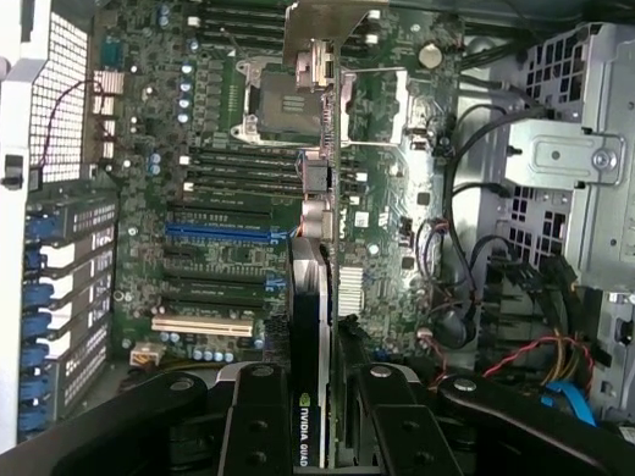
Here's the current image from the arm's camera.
If the silver bracket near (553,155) swapped spots with whatever lies at the centre of the frame, would the silver bracket head right or left? left
Which side, left or right, should the arm veer to avoid clipping the motherboard near (209,127)? right
